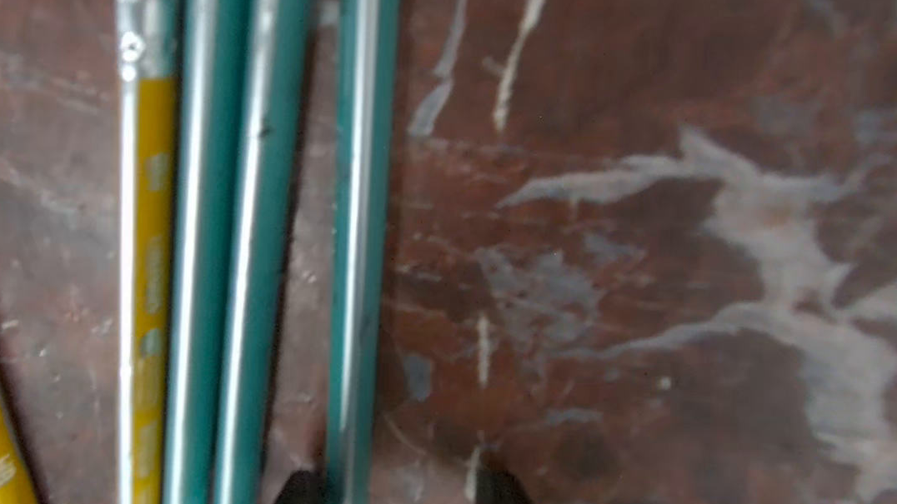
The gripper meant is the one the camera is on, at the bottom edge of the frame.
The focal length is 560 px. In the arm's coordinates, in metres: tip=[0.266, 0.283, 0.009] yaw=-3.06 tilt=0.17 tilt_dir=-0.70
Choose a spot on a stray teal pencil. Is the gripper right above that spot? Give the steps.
Stray teal pencil: pixel (192, 404)
Spot straight below the gripper: (403, 484)
Gap right in the picture ≈ -0.034 m
Gap up in the picture ≈ 0.017 m
Picture right, in the arm's axes = (cos(yaw), sin(yaw)) = (cos(-3.06), sin(-3.06)) = (-0.997, -0.082)
Picture up, in the arm's axes = (-sin(yaw), cos(yaw)) = (0.082, -0.997)
Move = gap right × picture right + gap up × picture up = -0.034 × (-0.997, -0.082) + 0.017 × (0.082, -0.997) = (0.035, -0.014) m
New position = tip + move = (0.266, 0.283) + (0.035, -0.014) = (0.301, 0.269) m
Length of the move = √(0.035² + (-0.014)²) = 0.038 m
Lined up (within 0.02 m)? 0.038 ≥ 0.02, so no
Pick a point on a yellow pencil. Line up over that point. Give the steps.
Yellow pencil: pixel (2, 487)
Spot straight below the gripper: (403, 484)
Gap right in the picture ≈ -0.072 m
Gap up in the picture ≈ -0.004 m
Picture right, in the arm's axes = (cos(yaw), sin(yaw)) = (cos(-3.06), sin(-3.06)) = (-0.997, -0.082)
Picture up, in the arm's axes = (-sin(yaw), cos(yaw)) = (0.082, -0.997)
Move = gap right × picture right + gap up × picture up = -0.072 × (-0.997, -0.082) + (-0.004) × (0.082, -0.997) = (0.071, 0.010) m
New position = tip + move = (0.266, 0.283) + (0.071, 0.010) = (0.337, 0.293) m
Length of the move = √(0.071² + 0.010²) = 0.072 m
Lined up to begin with (within 0.02 m)? 0.072 ≥ 0.02, so no
